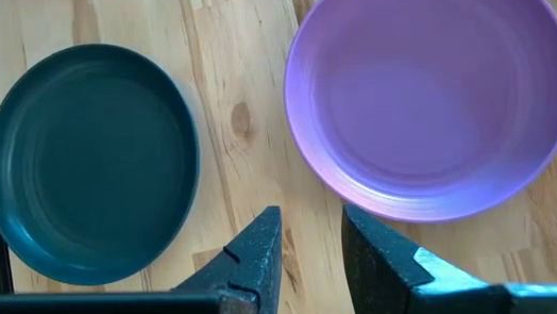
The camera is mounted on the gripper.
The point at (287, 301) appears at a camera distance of 27.6 centimeters.
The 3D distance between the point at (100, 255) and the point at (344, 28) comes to 27.8 centimeters.
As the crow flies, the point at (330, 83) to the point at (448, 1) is 11.1 centimeters.
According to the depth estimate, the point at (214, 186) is 29.3 centimeters from the camera.
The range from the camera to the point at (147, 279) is 29.7 centimeters.
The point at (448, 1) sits 26.8 centimeters from the camera.
